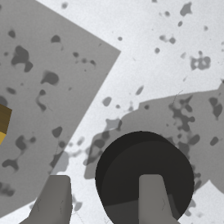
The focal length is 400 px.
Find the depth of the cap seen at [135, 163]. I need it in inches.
5.7 inches
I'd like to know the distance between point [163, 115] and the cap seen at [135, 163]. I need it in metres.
0.026 metres
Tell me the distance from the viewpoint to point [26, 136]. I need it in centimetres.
15.2 centimetres
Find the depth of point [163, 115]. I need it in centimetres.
16.1 centimetres
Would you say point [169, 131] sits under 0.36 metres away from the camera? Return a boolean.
true
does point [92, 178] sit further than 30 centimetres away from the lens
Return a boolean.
false
